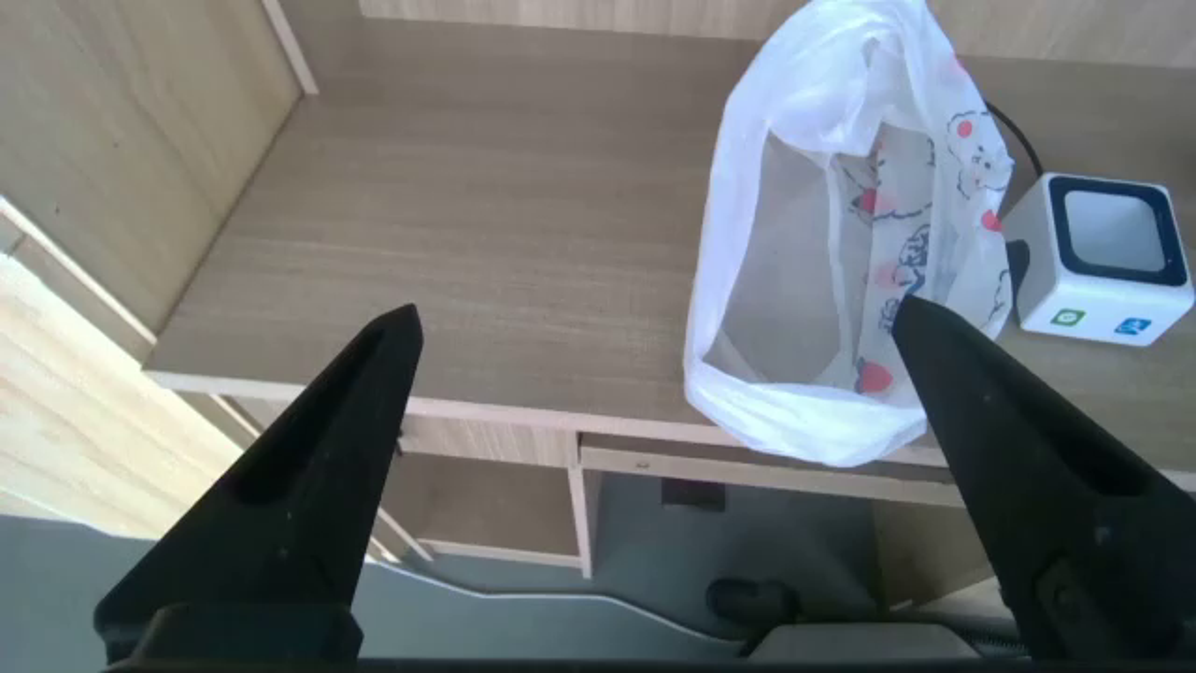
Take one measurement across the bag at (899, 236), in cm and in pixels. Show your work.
Real span ≈ 19.6 cm
Edge pixels: (704, 206), (1005, 253)
Span in the image = √((1005 − 704)² + (253 − 206)²) = 305 px
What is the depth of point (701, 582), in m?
1.031
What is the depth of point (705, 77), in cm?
63.1
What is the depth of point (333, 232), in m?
0.503
